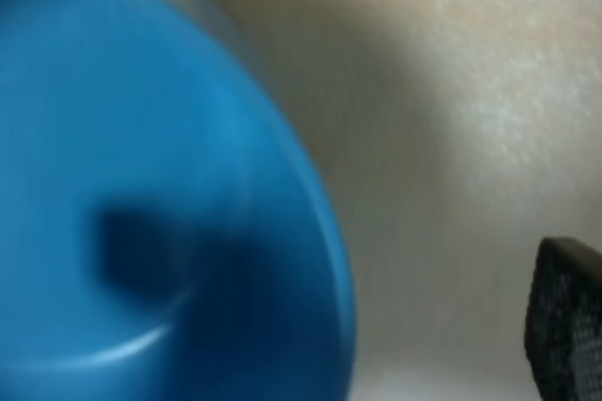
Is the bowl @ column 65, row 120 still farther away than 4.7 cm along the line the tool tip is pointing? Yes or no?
No
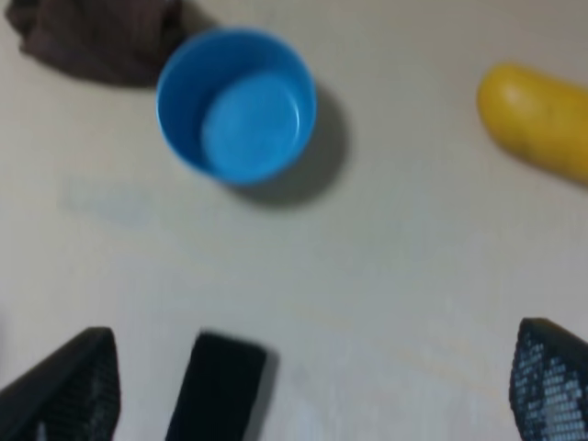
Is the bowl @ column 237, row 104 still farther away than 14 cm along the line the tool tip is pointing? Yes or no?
Yes
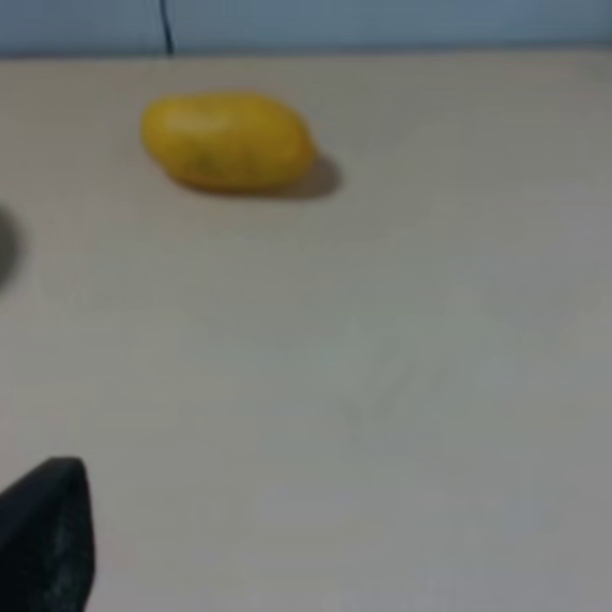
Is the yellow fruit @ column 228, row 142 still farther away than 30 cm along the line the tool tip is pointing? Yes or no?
Yes
